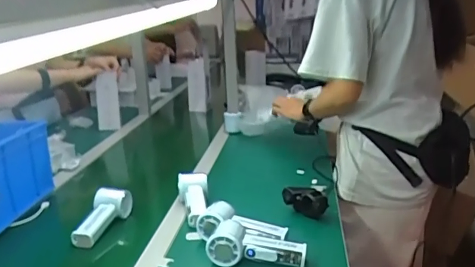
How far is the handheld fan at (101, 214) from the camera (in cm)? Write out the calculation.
Endpoints: (122, 189), (86, 248)
Real size: about 12.9 cm
Size in pixels = sqrt((122 - 86)^2 + (248 - 189)^2) = 69 px
Focal length: about 460 px
Depth = focal length * real size / size in pixels = 460 * 12.9 / 69 = 86.0 cm
